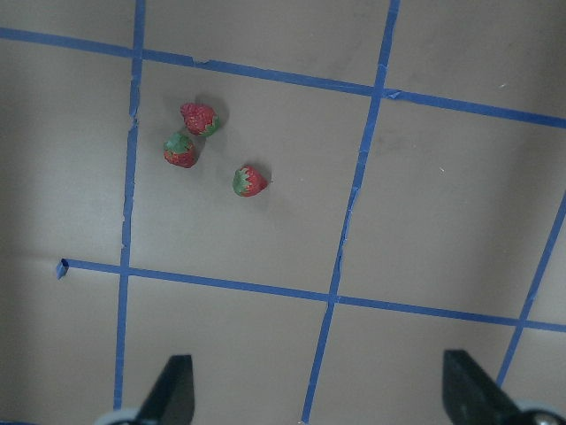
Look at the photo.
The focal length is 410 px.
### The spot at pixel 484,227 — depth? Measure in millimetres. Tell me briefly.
Maybe 462 mm.

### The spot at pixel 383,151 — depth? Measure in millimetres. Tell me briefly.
Maybe 436 mm.

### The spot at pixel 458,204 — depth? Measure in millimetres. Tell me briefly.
Maybe 454 mm.

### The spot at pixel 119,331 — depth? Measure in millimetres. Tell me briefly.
Maybe 491 mm.

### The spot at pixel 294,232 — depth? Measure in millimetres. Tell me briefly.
Maybe 460 mm.

